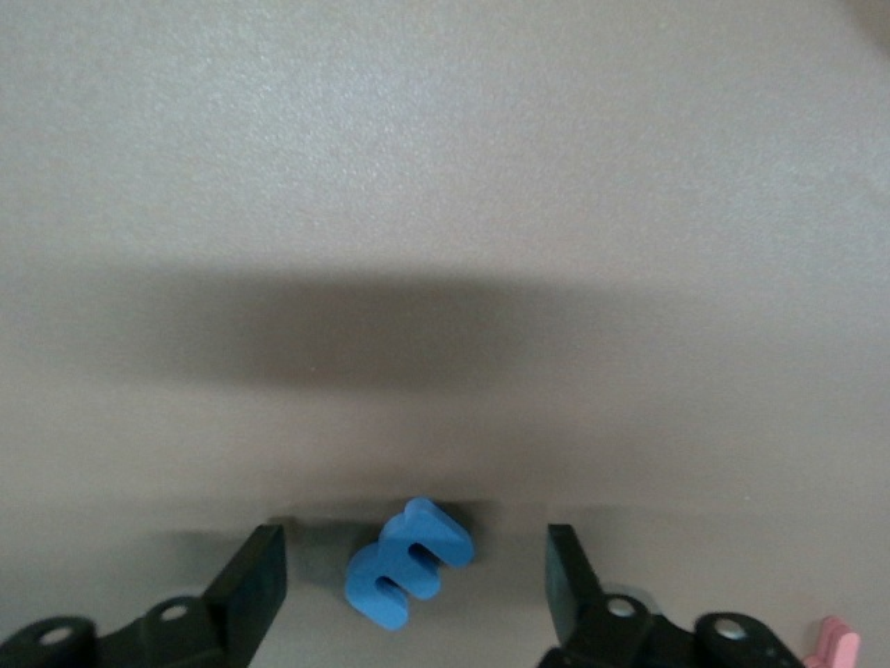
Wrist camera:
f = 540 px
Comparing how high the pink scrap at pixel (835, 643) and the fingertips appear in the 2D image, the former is lower.
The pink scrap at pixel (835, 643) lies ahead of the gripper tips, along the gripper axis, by 2.0 centimeters.
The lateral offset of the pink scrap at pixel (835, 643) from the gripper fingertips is 14.6 centimeters right.
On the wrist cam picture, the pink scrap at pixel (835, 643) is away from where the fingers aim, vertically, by 4.6 centimeters down.
